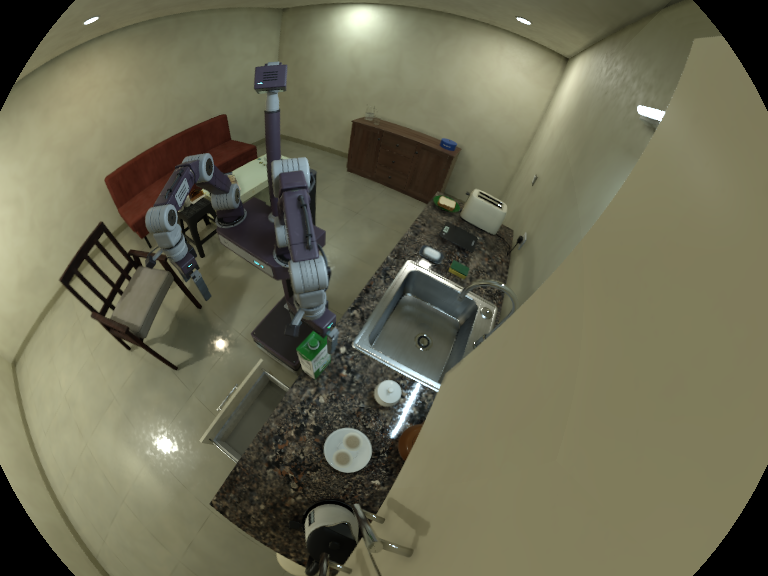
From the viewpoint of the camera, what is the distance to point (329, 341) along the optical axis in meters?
0.580

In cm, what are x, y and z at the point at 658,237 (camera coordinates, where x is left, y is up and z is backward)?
(-15.0, 2.8, -7.8)

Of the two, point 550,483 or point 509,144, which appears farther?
point 509,144

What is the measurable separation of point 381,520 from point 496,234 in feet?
5.378

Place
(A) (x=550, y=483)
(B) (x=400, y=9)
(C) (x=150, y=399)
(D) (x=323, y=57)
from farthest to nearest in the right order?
1. (D) (x=323, y=57)
2. (B) (x=400, y=9)
3. (C) (x=150, y=399)
4. (A) (x=550, y=483)

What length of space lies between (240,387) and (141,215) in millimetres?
2234

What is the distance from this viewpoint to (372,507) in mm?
584

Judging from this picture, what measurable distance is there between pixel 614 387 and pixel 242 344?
6.670 feet

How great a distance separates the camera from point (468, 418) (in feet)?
0.760

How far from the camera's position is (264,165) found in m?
2.447

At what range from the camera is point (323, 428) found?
2.358 feet

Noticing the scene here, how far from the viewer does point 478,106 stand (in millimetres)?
2333

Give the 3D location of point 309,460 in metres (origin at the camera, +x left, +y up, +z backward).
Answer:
(0.233, -0.538, -0.645)

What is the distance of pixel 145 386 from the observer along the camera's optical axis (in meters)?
1.252

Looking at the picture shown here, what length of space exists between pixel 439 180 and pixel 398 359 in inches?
98.37

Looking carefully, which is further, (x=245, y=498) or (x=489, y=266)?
(x=489, y=266)

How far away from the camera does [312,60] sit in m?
2.609

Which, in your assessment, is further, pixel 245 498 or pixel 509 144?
pixel 509 144

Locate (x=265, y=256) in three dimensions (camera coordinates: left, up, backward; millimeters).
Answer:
(422, 112, -836)

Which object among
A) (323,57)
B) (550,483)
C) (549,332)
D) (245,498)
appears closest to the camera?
(550,483)

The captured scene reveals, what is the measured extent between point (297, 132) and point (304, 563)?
498.2 cm

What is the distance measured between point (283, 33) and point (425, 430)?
4.933m

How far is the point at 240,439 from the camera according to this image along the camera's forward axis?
115.4cm
